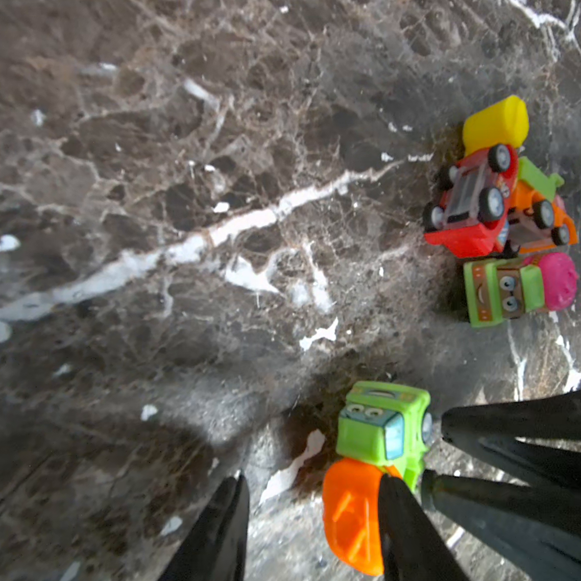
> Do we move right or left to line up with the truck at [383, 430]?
right
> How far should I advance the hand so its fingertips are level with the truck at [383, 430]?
0.6 in
